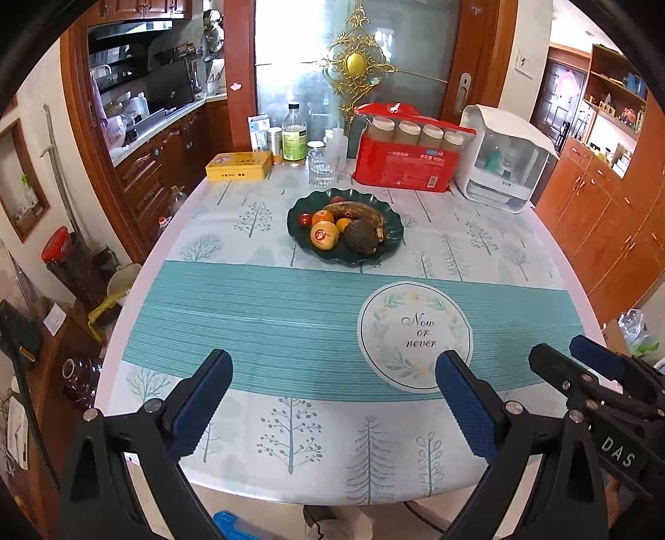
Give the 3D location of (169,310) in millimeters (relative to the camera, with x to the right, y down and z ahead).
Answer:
(-284, 51, 384)

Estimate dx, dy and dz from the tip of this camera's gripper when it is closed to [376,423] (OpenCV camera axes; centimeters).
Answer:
(6.1, 15.4, 17.1)

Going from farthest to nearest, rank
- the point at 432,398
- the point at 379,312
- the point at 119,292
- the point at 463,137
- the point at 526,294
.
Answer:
the point at 119,292 → the point at 463,137 → the point at 526,294 → the point at 379,312 → the point at 432,398

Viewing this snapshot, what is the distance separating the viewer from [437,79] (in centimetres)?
56.0

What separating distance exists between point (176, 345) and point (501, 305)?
59.8cm

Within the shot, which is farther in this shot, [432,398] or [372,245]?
[372,245]

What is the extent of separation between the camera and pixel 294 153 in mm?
680

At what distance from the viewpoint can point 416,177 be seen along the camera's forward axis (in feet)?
2.083

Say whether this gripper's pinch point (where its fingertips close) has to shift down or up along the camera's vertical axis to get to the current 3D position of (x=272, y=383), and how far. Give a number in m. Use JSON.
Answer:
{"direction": "down", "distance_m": 0.106}

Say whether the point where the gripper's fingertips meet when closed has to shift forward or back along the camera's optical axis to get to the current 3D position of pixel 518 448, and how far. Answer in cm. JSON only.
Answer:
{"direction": "back", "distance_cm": 8.4}

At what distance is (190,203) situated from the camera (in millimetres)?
585

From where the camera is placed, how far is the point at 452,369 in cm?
9.5

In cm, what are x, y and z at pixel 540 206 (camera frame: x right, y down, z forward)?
(194.9, -70.4, 171.5)

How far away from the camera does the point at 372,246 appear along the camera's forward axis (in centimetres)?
45.5

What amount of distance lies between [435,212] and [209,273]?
55.0cm

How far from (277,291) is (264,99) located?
2.118 feet

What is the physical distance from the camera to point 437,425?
0.973ft

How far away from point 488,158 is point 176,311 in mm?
844

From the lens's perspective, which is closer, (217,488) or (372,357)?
(217,488)

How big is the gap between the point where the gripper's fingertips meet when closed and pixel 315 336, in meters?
0.254

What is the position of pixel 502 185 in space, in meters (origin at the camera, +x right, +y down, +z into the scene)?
(0.501, -0.282, 0.588)

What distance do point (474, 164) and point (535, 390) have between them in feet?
1.940

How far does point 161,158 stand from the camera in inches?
49.63

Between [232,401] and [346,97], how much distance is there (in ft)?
2.730

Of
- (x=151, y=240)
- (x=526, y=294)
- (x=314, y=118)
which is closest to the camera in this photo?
(x=526, y=294)

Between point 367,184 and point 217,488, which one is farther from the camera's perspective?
point 367,184

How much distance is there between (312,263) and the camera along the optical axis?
471 millimetres
